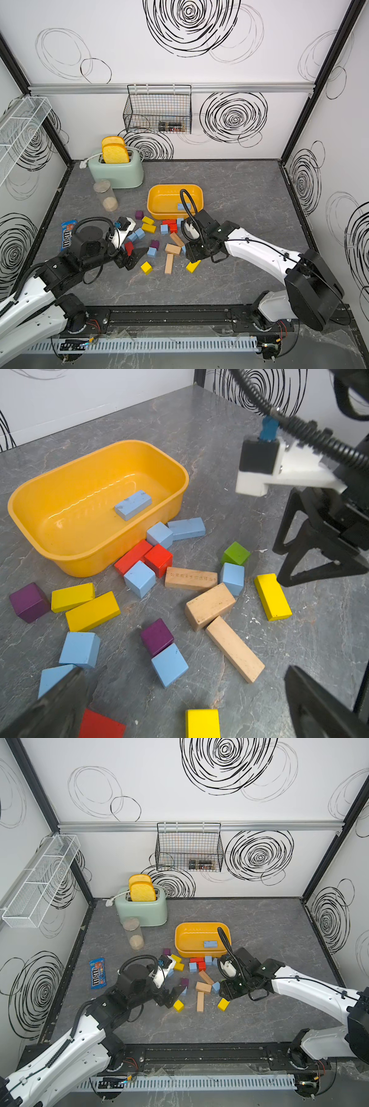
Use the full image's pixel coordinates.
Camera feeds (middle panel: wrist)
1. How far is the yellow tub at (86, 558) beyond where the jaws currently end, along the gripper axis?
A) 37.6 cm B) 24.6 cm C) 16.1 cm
C) 16.1 cm
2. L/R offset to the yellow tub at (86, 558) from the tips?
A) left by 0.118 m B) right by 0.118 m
A) left by 0.118 m
